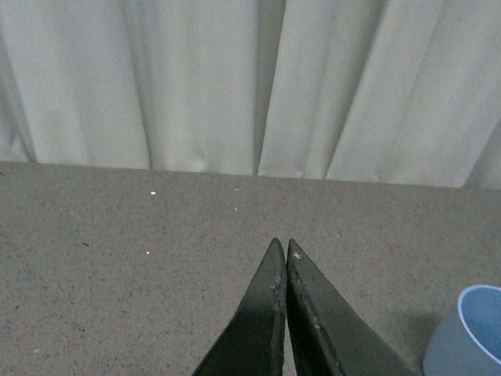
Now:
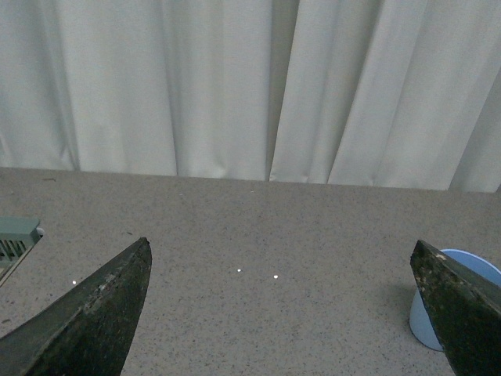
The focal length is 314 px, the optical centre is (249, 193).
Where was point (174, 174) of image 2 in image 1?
[146, 167]
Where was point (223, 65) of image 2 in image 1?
[199, 36]
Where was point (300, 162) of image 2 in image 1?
[294, 155]
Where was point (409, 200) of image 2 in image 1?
[419, 201]
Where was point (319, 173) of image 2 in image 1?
[316, 167]
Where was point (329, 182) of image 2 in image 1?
[328, 177]
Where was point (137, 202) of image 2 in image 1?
[99, 203]
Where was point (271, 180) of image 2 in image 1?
[259, 175]
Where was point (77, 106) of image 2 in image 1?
[24, 85]
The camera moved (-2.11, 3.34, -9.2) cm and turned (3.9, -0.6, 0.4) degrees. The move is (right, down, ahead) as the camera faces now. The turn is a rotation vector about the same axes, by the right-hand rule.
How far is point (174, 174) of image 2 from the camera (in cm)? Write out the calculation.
Same point in image 1: (146, 167)
Lens distortion: small
With the camera's turn undone = (146, 167) rotated by (-3.9, 0.6, -0.4) degrees = (150, 189)
Disparity in x = 150 - 174 = -24 px
Pixels from centre = 150 - 249 = -99 px
Depth = (focal length * move right - pixels from centre * move ahead) / disparity = (314 * (-2.11) - (-99) * (-9.2)) / (-24) = (-662.54 - 910.8) / (-24) = -1573.34 / (-24) = 65.6 cm
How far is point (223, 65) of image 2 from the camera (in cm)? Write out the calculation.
Same point in image 1: (199, 36)
Lens distortion: small
With the camera's turn undone = (199, 36) rotated by (-3.9, 0.6, -0.4) degrees = (203, 62)
Disparity in x = 203 - 223 = -20 px
Pixels from centre = 203 - 249 = -46 px
Depth = (focal length * move right - pixels from centre * move ahead) / disparity = (314 * (-2.11) - (-46) * (-9.2)) / (-20) = (-662.54 - 423.2) / (-20) = -1085.74 / (-20) = 54.3 cm
